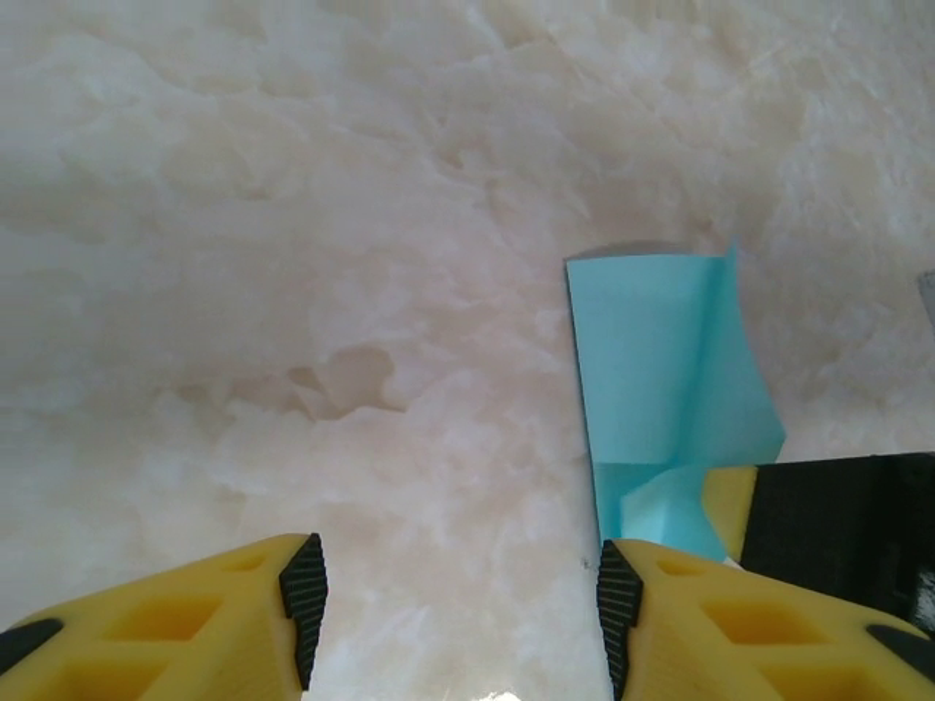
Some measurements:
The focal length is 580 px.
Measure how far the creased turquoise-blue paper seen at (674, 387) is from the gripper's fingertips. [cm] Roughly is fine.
Something like 21 centimeters.

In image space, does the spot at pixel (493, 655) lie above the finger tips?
No.

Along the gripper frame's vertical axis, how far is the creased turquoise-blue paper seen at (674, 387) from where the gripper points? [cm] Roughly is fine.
Go 6 centimeters down.

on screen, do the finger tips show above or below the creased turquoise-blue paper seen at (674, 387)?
The finger tips appear below the creased turquoise-blue paper seen at (674, 387) in the image.

